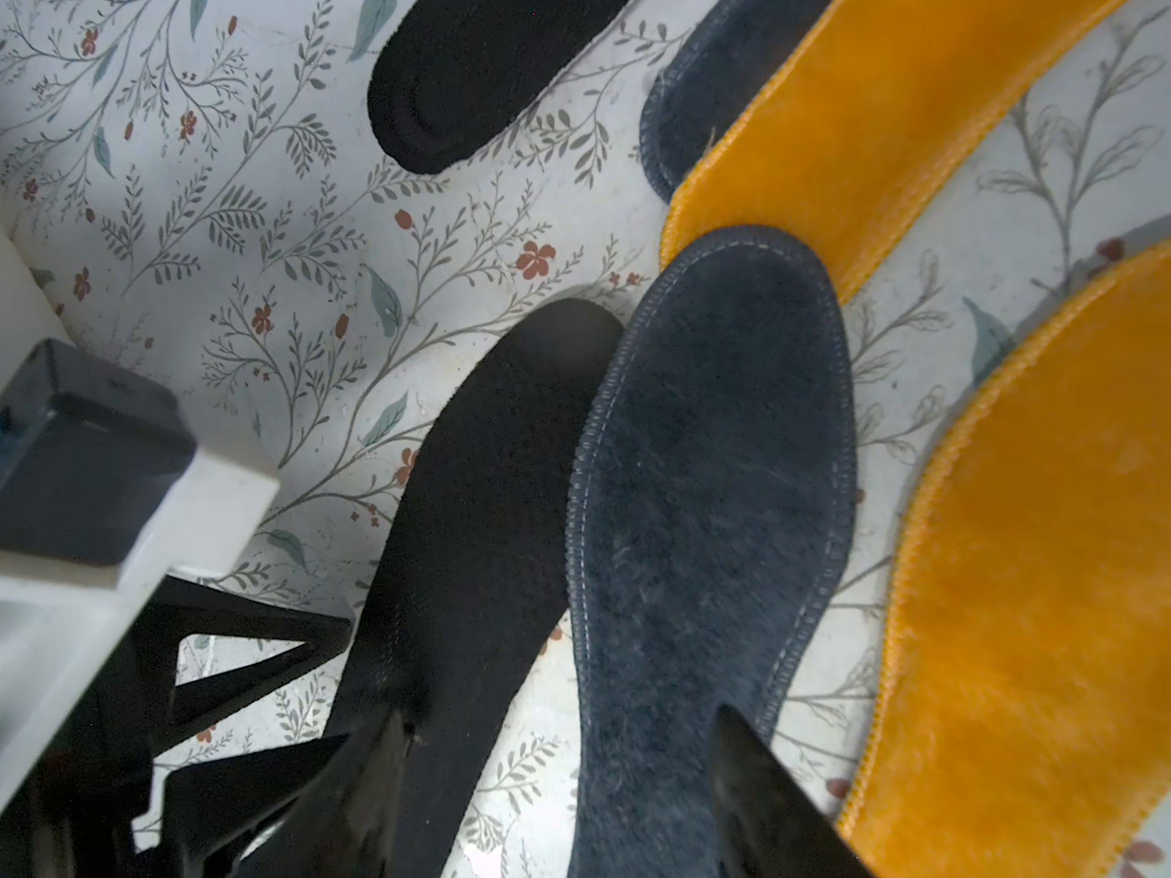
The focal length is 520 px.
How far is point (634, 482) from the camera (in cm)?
16.9
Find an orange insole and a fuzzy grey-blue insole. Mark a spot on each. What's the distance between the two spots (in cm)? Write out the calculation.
Orange insole: at (1088, 547), depth ≈ 13.0 cm
Fuzzy grey-blue insole: at (709, 465), depth ≈ 16.1 cm
Difference in the image plane ≈ 8.8 cm
Depth difference = 16.1 − 13.0 = 3.1 cm
Total distance = √(difference in the image plane² + depth difference²) = √(8.8² + 3.1²) = 9.3 cm
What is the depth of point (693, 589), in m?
0.163
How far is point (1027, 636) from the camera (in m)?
0.133
